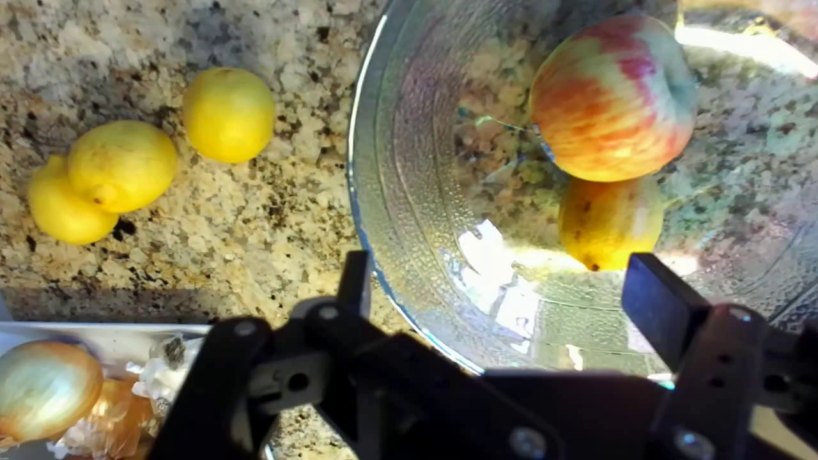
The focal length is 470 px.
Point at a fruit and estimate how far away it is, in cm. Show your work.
Position in the image: (611, 99)
Edge pixels: (582, 30), (647, 173)
Apparent size = √((647 - 582)² + (173 - 30)²) = 157 px
Physical size ≈ 7.6 cm
Depth = focal length × physical size / apparent size = 470 × 7.6 / 157 = 22.8 cm
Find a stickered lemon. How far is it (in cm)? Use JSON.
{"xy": [69, 218], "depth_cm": 34.3}
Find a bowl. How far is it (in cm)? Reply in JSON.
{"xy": [458, 183], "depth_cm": 33.5}
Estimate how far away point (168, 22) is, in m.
0.32
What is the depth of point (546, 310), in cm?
33.4
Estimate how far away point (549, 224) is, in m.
0.34
